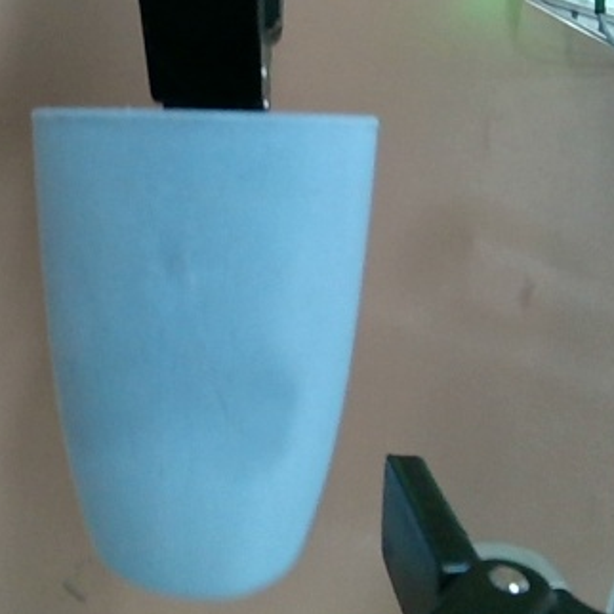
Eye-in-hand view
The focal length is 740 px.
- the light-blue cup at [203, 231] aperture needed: 8.9 cm
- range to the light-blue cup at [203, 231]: 18.9 cm
